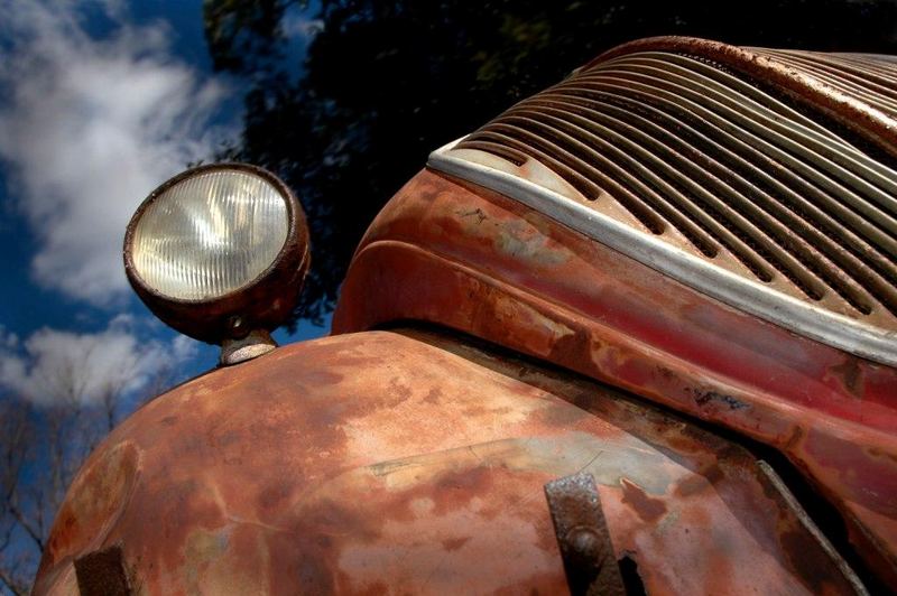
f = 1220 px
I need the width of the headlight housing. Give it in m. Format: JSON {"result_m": 0.21}
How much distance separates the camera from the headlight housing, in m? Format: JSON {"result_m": 1.38}
